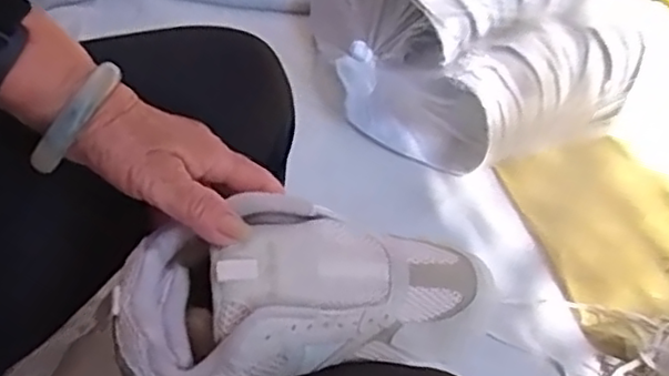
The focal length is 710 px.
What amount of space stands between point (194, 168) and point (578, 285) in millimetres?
632

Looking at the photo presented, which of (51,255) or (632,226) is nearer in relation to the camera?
(51,255)

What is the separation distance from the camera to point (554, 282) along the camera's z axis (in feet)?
2.87

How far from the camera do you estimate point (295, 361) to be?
37.3 centimetres

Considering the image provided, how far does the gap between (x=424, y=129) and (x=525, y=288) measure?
26.1 centimetres

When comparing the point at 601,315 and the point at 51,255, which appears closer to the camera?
the point at 51,255

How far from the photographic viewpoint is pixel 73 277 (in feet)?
1.71

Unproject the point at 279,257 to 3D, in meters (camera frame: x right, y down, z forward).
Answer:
(-0.029, 0.037, 0.378)

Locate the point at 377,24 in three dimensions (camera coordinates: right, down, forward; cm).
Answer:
(6.1, -23.0, 100.7)

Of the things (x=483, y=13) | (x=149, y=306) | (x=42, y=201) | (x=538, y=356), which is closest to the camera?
(x=149, y=306)

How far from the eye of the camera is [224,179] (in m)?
0.40

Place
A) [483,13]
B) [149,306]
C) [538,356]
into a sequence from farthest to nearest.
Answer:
[483,13], [538,356], [149,306]

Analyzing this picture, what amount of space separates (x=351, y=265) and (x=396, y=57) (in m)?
0.62

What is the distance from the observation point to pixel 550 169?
100.0 cm

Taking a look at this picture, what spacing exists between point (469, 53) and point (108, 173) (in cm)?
66.1

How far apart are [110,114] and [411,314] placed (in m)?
0.21

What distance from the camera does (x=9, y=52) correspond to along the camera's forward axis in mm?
339

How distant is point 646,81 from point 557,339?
0.61 meters

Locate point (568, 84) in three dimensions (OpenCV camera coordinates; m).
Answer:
(0.331, -0.146, 1.004)

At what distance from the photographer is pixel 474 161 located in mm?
974

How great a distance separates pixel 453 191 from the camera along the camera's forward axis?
973 millimetres

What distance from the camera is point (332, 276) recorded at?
0.39 meters

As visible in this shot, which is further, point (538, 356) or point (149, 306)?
point (538, 356)
